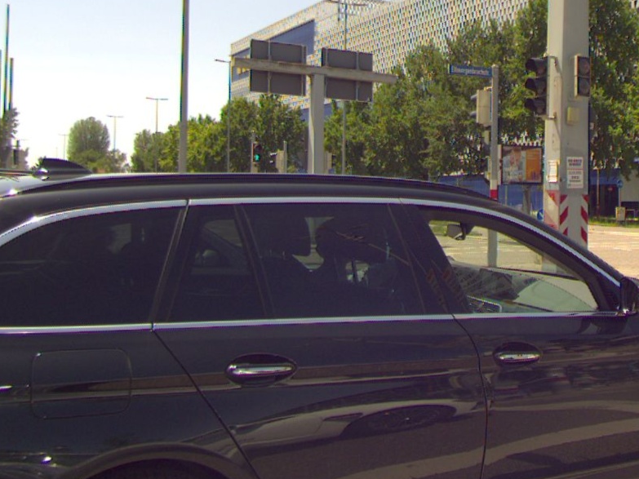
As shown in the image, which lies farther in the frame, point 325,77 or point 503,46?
point 503,46

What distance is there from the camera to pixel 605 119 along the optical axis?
53321 mm

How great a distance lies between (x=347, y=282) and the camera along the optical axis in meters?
3.72

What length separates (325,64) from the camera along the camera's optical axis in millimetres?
28143

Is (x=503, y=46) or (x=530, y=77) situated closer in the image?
(x=530, y=77)

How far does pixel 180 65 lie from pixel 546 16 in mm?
14287

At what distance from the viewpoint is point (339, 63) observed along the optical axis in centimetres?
2836

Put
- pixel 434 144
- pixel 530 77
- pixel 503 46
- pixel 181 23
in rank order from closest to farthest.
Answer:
pixel 530 77 → pixel 181 23 → pixel 503 46 → pixel 434 144

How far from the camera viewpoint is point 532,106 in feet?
36.6

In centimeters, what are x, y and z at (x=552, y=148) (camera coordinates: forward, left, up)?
(1108, -329, 123)

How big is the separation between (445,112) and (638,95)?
1899cm

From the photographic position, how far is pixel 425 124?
238ft

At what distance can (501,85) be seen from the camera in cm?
7570

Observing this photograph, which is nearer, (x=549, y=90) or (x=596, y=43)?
(x=549, y=90)

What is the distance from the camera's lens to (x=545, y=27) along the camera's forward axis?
36.6 feet

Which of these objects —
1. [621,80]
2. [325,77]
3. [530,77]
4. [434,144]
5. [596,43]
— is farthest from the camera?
[434,144]

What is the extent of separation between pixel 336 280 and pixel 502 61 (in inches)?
2782

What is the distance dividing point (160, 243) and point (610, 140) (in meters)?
56.9

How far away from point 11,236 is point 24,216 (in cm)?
12

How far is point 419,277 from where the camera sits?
4.31m

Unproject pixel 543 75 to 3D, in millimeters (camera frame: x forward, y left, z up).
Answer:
(11129, -3205, 2234)

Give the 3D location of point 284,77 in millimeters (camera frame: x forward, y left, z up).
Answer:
(28157, 1195, 5470)

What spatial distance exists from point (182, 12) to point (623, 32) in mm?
44964
